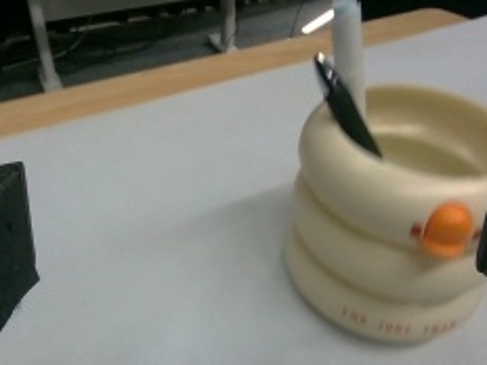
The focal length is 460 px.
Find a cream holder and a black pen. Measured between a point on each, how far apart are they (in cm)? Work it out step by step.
Cream holder: at (380, 261), depth: about 19.1 cm
Black pen: at (336, 95), depth: about 19.4 cm
Offset across the image: about 7.2 cm
Depth offset = 19.4 - 19.1 = 0.3 cm
Total distance = sqrt(offset across the image^2 + depth offset^2) = sqrt(7.2^2 + 0.3^2) = 7.2 cm
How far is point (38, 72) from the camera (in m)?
1.79
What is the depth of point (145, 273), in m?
0.26
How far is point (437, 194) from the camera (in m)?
0.17
